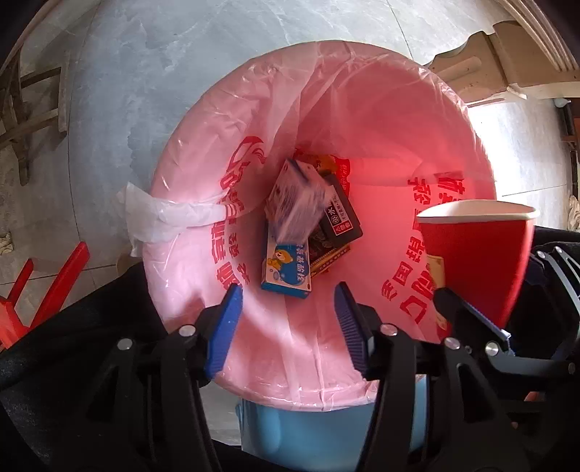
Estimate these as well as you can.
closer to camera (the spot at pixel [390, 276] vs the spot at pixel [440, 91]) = The spot at pixel [440, 91].
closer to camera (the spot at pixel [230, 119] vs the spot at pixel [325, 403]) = The spot at pixel [230, 119].
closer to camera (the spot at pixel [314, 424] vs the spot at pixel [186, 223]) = The spot at pixel [186, 223].
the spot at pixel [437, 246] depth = 10.0 cm.
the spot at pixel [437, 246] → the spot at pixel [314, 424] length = 24.1 cm.
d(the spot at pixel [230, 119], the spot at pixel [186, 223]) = 5.8 cm.
